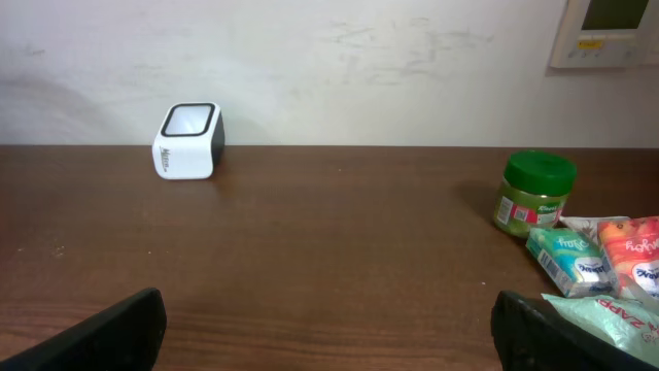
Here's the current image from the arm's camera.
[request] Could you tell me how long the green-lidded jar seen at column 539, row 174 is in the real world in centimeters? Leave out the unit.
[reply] 9.9
